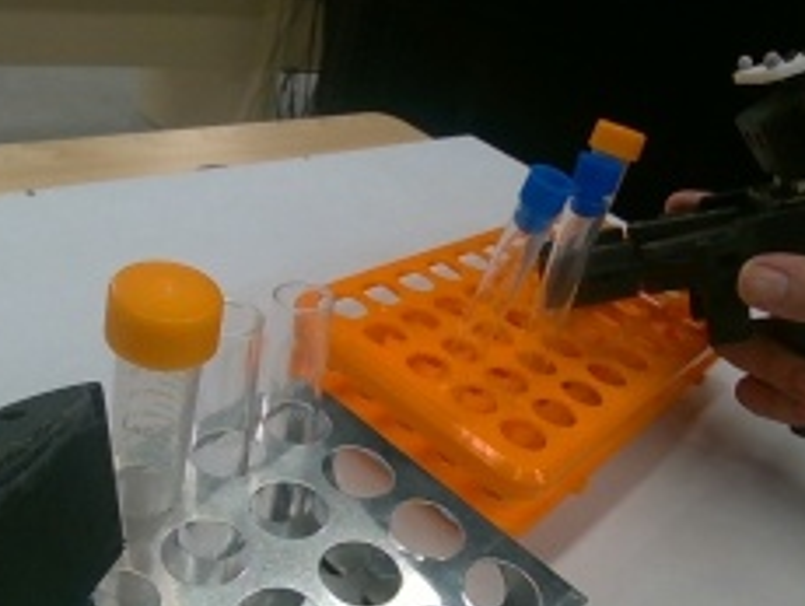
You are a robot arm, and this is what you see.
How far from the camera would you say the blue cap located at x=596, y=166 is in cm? About 26.8cm.
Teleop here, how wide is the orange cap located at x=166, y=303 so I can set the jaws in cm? About 1.9cm.
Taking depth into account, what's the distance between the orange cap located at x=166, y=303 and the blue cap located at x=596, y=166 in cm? About 18.3cm.
